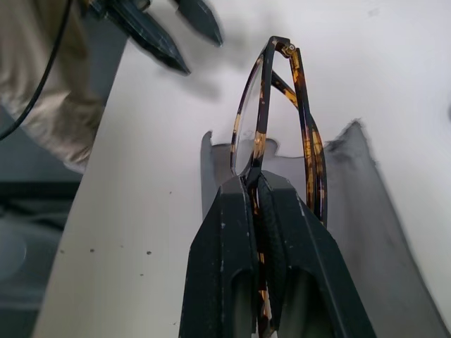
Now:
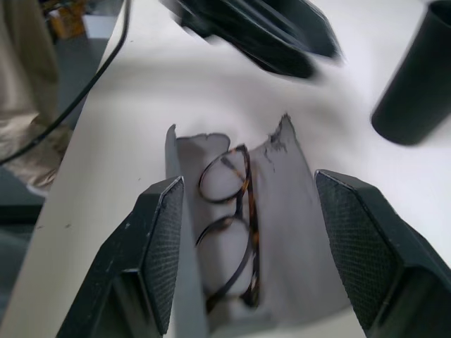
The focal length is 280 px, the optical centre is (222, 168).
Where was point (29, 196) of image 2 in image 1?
[67, 172]
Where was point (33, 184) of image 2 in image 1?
[70, 161]
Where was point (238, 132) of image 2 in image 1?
[286, 135]
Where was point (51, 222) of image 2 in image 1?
[74, 244]
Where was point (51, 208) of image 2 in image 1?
[74, 226]
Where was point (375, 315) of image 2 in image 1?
on the gripper
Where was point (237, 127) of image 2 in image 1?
[286, 127]
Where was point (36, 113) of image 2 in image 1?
[68, 91]
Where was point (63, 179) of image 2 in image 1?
[87, 191]
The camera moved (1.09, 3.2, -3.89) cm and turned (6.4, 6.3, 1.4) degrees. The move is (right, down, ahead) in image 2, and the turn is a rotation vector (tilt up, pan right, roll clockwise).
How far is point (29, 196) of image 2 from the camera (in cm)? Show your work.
Same point in image 1: (67, 172)
Lens distortion: small
Corrected for the turn = (67, 172) rotated by (-6.4, -6.3, -1.4) degrees = (23, 209)
Disparity in y = 209 − 196 = 13 px
Pixels from centre = 209 − 168 = 41 px
Depth = (focal length × move down − pixels from centre × move ahead) ÷ disparity = (280 × 3.2 − 41 × (-3.89)) ÷ 13 = (896 − (-159.49)) ÷ 13 = 1055.49 ÷ 13 = 81.2 cm
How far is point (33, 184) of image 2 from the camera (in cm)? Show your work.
Same point in image 1: (70, 161)
Lens distortion: small
Corrected for the turn = (70, 161) rotated by (-6.4, -6.3, -1.4) degrees = (27, 197)
Disparity in y = 197 − 184 = 13 px
Pixels from centre = 197 − 168 = 29 px
Depth = (focal length × move down − pixels from centre × move ahead) ÷ disparity = (280 × 3.2 − 29 × (-3.89)) ÷ 13 = (896 − (-112.81)) ÷ 13 = 1008.81 ÷ 13 = 77.6 cm
